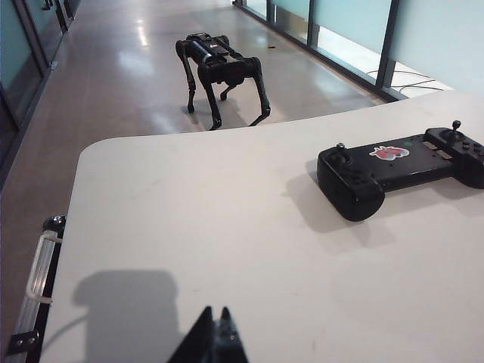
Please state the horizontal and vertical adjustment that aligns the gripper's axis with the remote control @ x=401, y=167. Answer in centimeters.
right 19.5; down 11.1
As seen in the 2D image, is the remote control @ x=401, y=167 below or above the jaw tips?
above
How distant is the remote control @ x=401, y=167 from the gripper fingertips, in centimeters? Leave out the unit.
39.1
